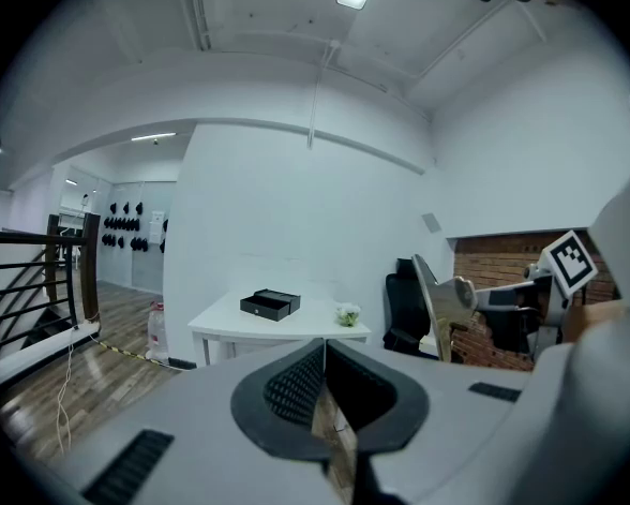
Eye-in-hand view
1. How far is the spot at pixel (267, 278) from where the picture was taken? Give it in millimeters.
Close to 1181 millimeters.
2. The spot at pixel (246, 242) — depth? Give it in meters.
Close to 1.156 meters.
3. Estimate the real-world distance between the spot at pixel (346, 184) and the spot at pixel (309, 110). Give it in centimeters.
That's roughly 78.8 centimeters.
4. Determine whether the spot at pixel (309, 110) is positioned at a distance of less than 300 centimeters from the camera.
yes
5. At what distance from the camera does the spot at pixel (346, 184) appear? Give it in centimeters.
The camera is 131.8 centimeters from the spot at pixel (346, 184).
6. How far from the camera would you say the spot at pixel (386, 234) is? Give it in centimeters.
Estimated at 138.8 centimeters.
